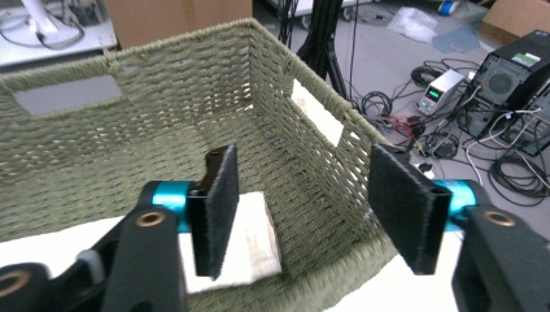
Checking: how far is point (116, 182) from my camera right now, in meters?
~0.295 m
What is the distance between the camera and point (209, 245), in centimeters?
~7.6 cm
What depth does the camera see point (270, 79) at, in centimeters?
~30.2 cm
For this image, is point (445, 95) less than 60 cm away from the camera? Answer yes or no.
no
